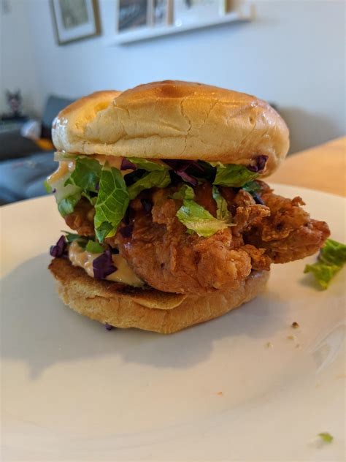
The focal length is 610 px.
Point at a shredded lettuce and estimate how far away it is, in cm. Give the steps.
Position in the image: (110, 203)
Edge pixels: (102, 241), (115, 168)
Apparent span = √((115 - 102)² + (241 - 168)²) = 74 px
Physical span ≈ 3.5 cm
Depth = focal length × physical span / apparent span = 610 × 3.5 / 74 = 28.9 cm
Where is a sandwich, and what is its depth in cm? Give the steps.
Position in the image: (171, 205)
Edge pixels: (51, 249), (285, 155)
Apparent span = √((285 - 51)² + (249 - 155)²) = 252 px
Physical span ≈ 11.8 cm
Depth = focal length × physical span / apparent span = 610 × 11.8 / 252 = 28.6 cm
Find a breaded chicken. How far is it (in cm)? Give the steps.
Position in the image: (217, 251)
Edge pixels: (72, 227), (328, 234)
Apparent span = √((328 - 72)² + (234 - 227)²) = 256 px
Physical span ≈ 11.8 cm
Depth = focal length × physical span / apparent span = 610 × 11.8 / 256 = 28.1 cm
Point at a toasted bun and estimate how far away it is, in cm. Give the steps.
Position in the image: (173, 124)
Edge pixels: (55, 122), (287, 129)
Apparent span = √((287 - 55)² + (129 - 122)²) = 232 px
Physical span ≈ 10.4 cm
Depth = focal length × physical span / apparent span = 610 × 10.4 / 232 = 27.3 cm
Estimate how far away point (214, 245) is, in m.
0.26
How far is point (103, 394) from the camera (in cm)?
26.2
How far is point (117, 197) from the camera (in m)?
0.29
